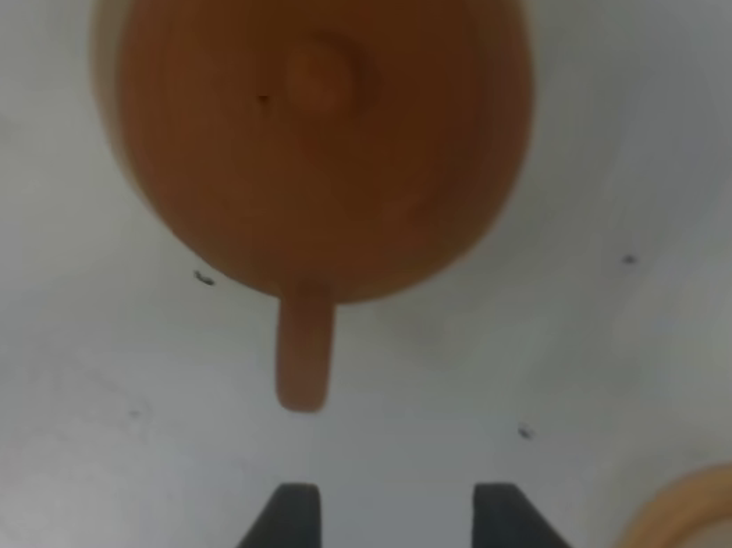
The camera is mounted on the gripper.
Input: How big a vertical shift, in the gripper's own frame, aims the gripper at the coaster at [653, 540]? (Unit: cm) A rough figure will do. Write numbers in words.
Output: Down: nine centimetres
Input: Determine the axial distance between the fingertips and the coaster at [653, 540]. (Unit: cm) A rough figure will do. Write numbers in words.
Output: Ten centimetres
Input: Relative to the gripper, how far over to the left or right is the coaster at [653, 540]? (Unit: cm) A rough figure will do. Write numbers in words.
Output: Right: eight centimetres
